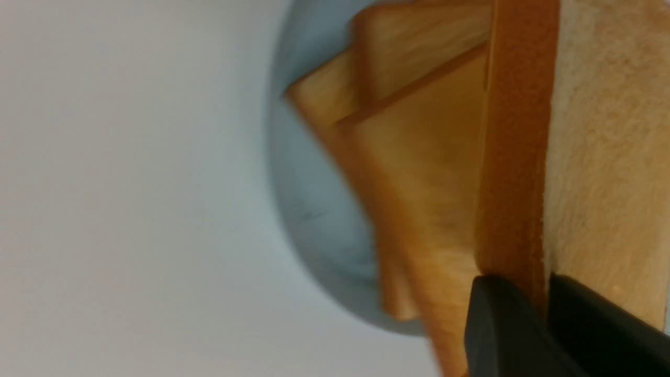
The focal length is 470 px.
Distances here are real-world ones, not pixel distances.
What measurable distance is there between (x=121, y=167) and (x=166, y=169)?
0.051 feet

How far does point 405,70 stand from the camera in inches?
6.81

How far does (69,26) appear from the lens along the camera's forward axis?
0.526 ft

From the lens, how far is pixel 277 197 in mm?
197

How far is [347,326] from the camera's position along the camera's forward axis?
0.22m

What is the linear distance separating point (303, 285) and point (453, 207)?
0.257ft

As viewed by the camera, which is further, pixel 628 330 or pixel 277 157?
pixel 277 157

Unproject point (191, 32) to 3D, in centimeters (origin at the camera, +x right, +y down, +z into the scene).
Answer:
(-5.4, -6.0, 17.7)

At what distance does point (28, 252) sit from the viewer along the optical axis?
0.542 ft

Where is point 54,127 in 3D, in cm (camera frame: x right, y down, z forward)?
(-9.7, -2.3, 16.3)

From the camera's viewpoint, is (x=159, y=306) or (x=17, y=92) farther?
(x=159, y=306)

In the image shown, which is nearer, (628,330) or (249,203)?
(628,330)

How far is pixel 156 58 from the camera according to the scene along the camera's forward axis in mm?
173

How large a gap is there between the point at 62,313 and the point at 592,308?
0.17 metres

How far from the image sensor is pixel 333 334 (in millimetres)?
221

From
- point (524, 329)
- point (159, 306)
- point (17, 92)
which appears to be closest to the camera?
point (524, 329)

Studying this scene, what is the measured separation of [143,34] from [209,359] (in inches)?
5.12

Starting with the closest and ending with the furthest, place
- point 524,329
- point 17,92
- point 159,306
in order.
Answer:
point 524,329
point 17,92
point 159,306

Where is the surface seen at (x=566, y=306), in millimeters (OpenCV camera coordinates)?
(49, 24, 101)

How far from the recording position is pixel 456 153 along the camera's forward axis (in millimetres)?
172

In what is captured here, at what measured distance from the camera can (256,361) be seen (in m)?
0.21

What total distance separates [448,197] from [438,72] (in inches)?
1.80
